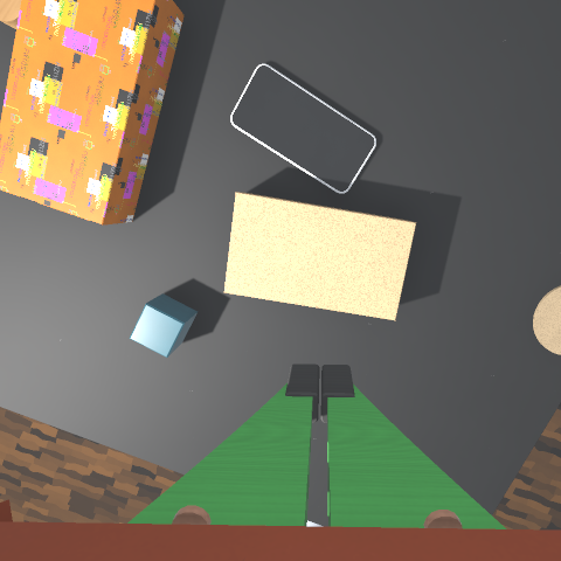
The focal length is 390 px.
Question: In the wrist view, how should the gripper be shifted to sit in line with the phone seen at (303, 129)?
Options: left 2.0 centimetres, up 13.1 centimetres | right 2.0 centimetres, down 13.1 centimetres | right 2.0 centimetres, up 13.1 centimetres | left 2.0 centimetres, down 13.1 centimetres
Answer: left 2.0 centimetres, up 13.1 centimetres

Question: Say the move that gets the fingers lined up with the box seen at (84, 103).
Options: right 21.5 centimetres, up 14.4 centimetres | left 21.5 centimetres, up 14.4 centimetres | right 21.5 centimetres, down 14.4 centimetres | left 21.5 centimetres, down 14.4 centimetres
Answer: left 21.5 centimetres, up 14.4 centimetres

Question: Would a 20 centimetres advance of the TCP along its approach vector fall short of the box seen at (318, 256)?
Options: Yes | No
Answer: Yes

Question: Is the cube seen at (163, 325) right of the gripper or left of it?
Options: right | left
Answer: left

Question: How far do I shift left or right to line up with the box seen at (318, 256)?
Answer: Left 0.4 centimetres

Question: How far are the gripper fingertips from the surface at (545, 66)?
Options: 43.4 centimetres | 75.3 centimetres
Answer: 43.4 centimetres

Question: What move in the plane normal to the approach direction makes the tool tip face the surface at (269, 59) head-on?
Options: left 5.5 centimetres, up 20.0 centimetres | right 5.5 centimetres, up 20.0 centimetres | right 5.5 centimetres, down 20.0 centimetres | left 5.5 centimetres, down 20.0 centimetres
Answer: left 5.5 centimetres, up 20.0 centimetres

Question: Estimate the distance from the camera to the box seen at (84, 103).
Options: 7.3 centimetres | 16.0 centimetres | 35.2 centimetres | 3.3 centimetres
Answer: 35.2 centimetres

